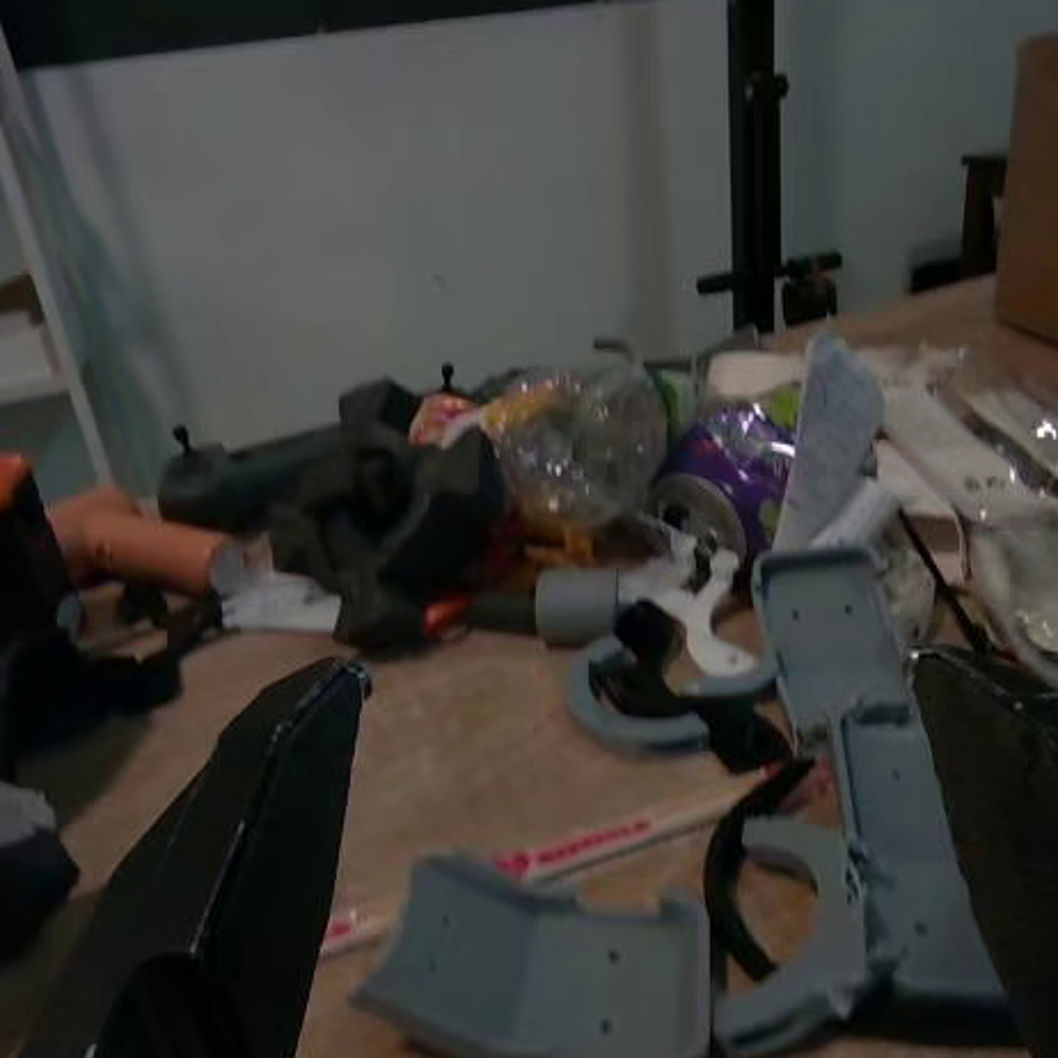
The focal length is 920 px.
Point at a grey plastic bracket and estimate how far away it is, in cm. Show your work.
Pixel: (516, 978)
Edge pixels: (393, 948), (710, 1008)
Span in the image = √((710 - 393)² + (1008 - 948)²) = 323 px
True span ≈ 7.5 cm
Depth = focal length · true span / span in the image = 920 · 7.5 / 323 = 21.4 cm
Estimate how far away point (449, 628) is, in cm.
37.5
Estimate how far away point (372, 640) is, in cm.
35.8
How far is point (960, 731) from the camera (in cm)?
9.4
